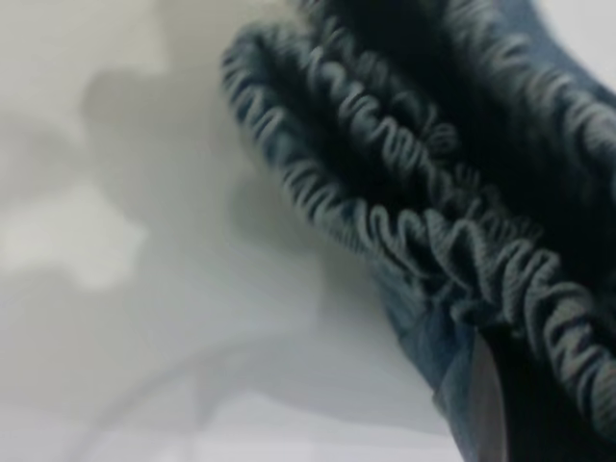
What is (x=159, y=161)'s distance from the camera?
16.5 centimetres

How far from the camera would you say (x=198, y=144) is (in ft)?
0.559

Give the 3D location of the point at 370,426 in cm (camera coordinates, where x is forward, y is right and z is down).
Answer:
(19.4, 1.8, 6.2)

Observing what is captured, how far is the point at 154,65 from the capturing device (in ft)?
0.542

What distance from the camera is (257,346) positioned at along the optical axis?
0.176 m

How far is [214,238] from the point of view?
0.563ft

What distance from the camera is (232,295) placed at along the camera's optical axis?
0.173m

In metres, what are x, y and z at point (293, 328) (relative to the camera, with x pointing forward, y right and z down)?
(0.182, -0.007, 0.028)

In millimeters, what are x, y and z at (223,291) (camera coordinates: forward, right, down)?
(172, -27, 16)

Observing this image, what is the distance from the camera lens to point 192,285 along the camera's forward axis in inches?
6.62

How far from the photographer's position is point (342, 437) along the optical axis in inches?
7.44

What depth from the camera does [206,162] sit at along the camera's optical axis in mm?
171
